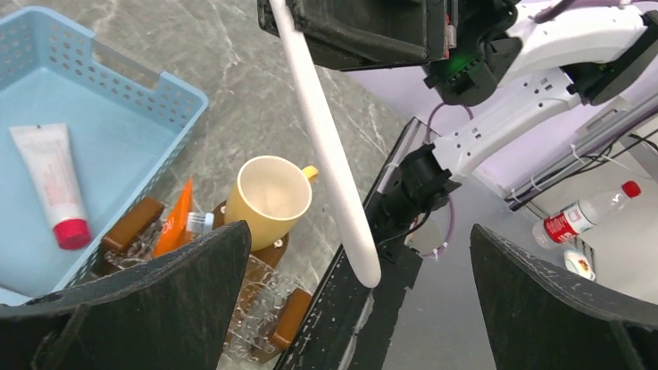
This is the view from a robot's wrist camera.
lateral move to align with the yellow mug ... left by 11.6 cm
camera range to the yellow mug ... 45.1 cm
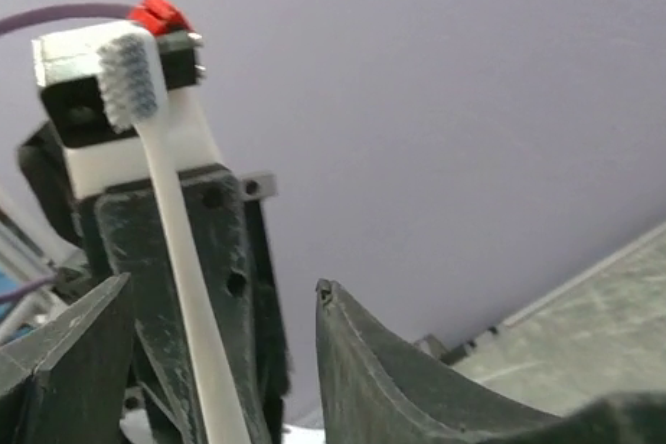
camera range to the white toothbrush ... 18.8 cm
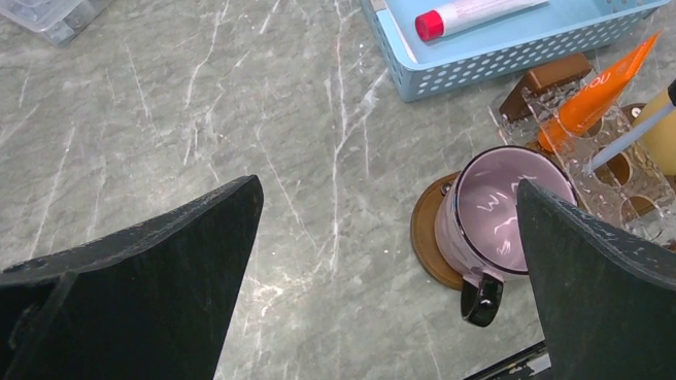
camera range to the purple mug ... 33.7 cm
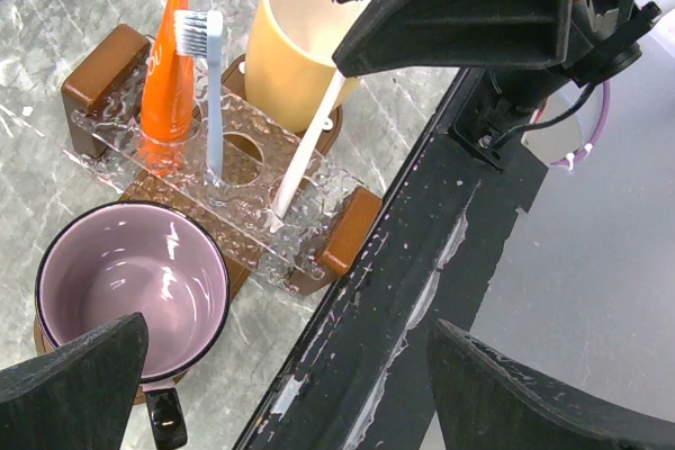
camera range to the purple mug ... 29.7 cm
